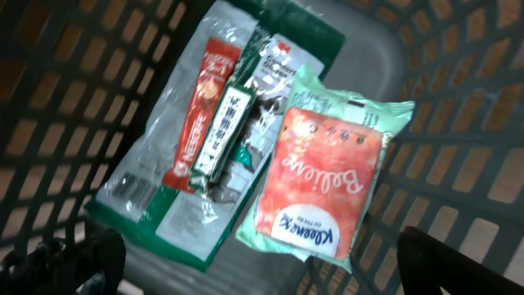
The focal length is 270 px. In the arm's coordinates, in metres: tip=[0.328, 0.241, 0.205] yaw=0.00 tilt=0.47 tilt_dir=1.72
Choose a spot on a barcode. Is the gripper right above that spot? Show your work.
Barcode: pixel (135, 189)
Where the gripper would land: (267, 210)
Offset right in the picture ≈ -0.139 m
Offset up in the picture ≈ -0.007 m (measured parallel to the ground, though from here the point appears above the landing spot)
Picture right, in the arm's axes = (cos(yaw), sin(yaw)) = (cos(0.00), sin(0.00)) = (1.000, 0.000)
Picture up, in the arm's axes = (-sin(yaw), cos(yaw)) = (0.000, 1.000)
Move = offset right * picture right + offset up * picture up = -0.139 * (1.000, 0.000) + (-0.007) * (0.000, 1.000) = (-0.139, -0.007) m
New position = tip + move = (0.328, 0.241) + (-0.139, -0.007) = (0.189, 0.234) m
Length of the move = sqrt((-0.139)^2 + (-0.007)^2) = 0.139 m
Lined up (within 0.02 m)? 0.139 >= 0.02, so no
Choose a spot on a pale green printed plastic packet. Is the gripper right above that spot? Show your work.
Pale green printed plastic packet: pixel (385, 115)
Where the gripper would land: (267, 210)
Offset right in the picture ≈ 0.073 m
Offset up in the picture ≈ 0.055 m
Picture right, in the arm's axes = (cos(yaw), sin(yaw)) = (cos(0.00), sin(0.00)) = (1.000, 0.000)
Picture up, in the arm's axes = (-sin(yaw), cos(yaw)) = (0.000, 1.000)
Move = offset right * picture right + offset up * picture up = 0.073 * (1.000, 0.000) + 0.055 * (0.000, 1.000) = (0.073, 0.055) m
New position = tip + move = (0.328, 0.241) + (0.073, 0.055) = (0.401, 0.296) m
Length of the move = sqrt(0.073^2 + 0.055^2) = 0.091 m
Lined up (within 0.02 m)? 0.091 >= 0.02, so no
